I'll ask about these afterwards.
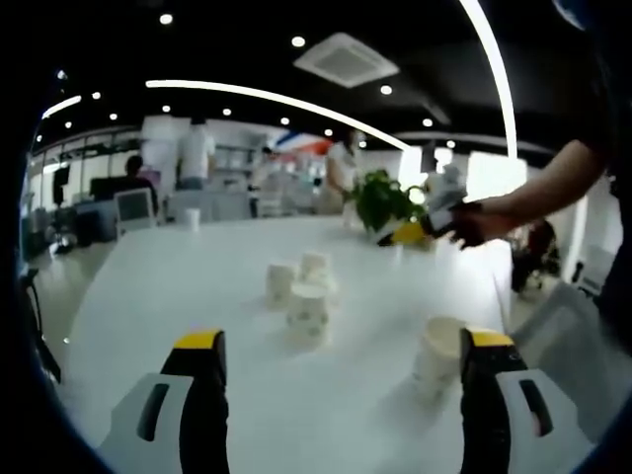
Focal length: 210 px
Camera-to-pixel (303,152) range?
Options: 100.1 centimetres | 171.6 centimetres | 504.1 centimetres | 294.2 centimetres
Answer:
504.1 centimetres
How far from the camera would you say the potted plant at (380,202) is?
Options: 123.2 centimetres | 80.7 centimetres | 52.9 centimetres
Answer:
80.7 centimetres
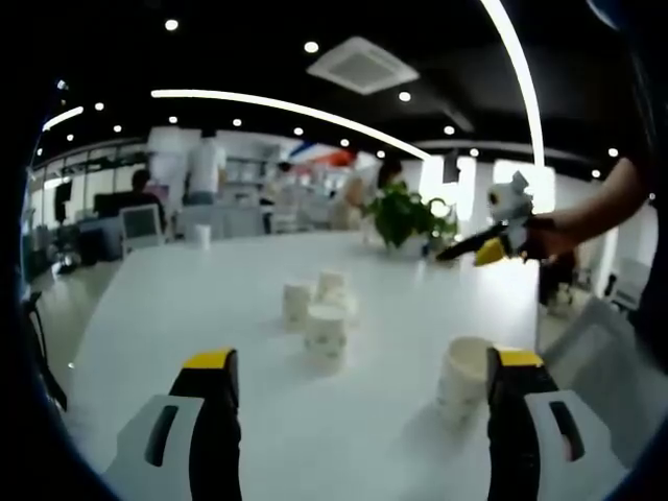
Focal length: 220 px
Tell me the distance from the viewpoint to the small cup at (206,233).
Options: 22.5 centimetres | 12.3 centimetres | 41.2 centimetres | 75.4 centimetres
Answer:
75.4 centimetres
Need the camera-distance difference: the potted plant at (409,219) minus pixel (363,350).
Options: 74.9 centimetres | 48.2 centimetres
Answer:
48.2 centimetres
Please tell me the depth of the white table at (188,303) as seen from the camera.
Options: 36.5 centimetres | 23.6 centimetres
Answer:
36.5 centimetres
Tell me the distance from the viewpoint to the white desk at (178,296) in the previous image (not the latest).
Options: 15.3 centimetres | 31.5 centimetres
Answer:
31.5 centimetres
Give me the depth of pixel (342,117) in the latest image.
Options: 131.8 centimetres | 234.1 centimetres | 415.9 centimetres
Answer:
415.9 centimetres
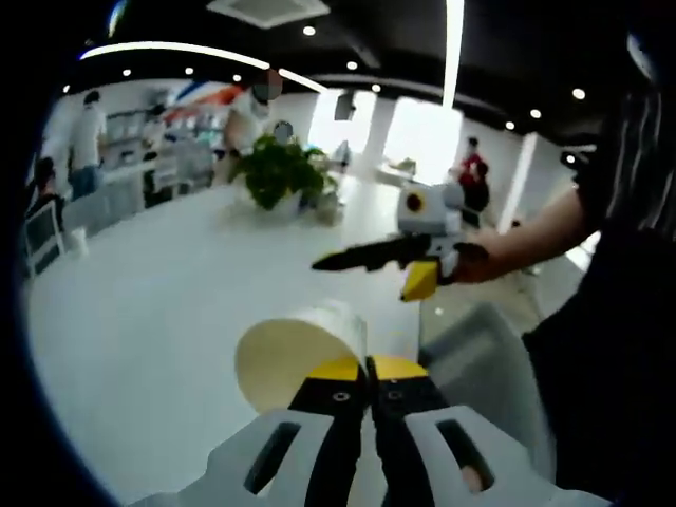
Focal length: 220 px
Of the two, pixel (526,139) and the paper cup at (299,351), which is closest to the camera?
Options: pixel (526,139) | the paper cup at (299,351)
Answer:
the paper cup at (299,351)
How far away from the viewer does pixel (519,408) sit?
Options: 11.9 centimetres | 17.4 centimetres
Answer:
17.4 centimetres
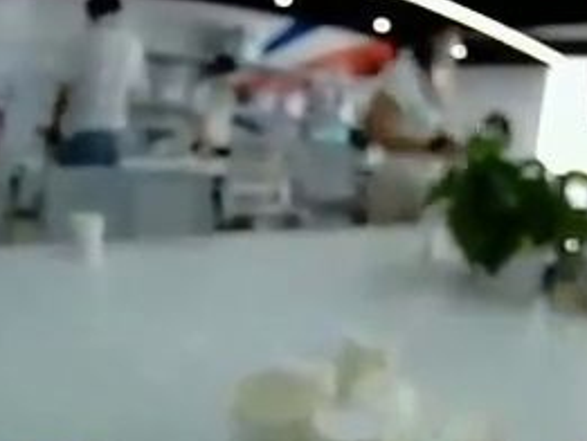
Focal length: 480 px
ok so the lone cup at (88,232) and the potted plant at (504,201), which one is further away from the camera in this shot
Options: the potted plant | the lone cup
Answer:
the lone cup
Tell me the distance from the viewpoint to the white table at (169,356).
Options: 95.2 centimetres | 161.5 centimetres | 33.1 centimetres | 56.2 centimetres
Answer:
56.2 centimetres
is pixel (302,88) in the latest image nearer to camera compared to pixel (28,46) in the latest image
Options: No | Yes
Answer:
No
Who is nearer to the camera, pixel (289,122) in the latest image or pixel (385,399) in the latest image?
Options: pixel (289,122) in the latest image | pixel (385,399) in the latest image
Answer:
pixel (385,399) in the latest image
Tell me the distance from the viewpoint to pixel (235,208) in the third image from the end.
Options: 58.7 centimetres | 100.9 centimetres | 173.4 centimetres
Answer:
100.9 centimetres
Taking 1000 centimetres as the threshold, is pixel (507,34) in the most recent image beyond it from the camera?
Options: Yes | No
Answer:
No
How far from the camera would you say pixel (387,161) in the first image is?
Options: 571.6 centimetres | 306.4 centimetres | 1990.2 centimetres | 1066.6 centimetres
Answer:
571.6 centimetres
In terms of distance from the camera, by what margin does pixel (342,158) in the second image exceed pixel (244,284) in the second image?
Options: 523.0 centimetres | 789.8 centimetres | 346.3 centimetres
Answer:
523.0 centimetres
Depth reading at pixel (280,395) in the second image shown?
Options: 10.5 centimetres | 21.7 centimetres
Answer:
21.7 centimetres
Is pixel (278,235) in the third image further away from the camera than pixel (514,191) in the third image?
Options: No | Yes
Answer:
No
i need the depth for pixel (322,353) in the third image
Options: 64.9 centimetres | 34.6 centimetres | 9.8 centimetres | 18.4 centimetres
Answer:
9.8 centimetres
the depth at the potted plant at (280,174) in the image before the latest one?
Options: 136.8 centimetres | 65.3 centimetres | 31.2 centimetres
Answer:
65.3 centimetres
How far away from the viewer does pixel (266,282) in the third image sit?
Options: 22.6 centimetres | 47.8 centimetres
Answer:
47.8 centimetres
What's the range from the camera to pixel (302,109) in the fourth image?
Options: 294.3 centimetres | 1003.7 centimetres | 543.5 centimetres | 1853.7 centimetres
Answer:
543.5 centimetres
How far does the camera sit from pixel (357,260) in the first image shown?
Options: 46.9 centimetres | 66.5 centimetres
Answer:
66.5 centimetres
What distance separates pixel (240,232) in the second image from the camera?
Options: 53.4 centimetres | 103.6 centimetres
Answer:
103.6 centimetres
